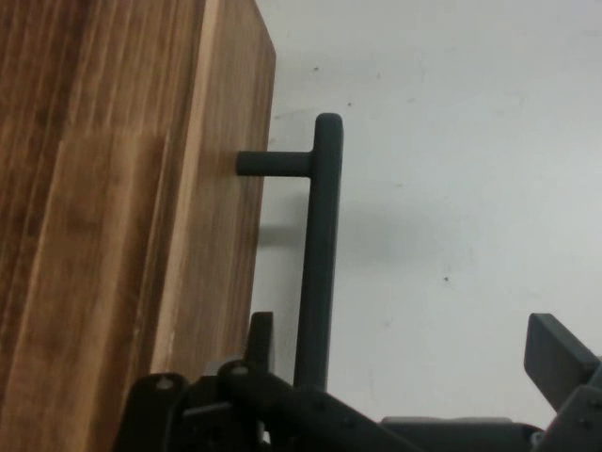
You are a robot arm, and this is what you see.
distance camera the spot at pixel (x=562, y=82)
Close to 35.7 centimeters.
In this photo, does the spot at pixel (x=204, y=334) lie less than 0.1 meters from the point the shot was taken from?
no
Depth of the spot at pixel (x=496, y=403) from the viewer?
The spot at pixel (x=496, y=403) sits about 31.0 centimeters away.
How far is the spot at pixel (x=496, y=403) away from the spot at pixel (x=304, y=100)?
approx 22.2 centimeters
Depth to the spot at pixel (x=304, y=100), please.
The depth is 38.6 centimeters.
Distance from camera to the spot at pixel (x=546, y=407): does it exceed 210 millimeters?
yes
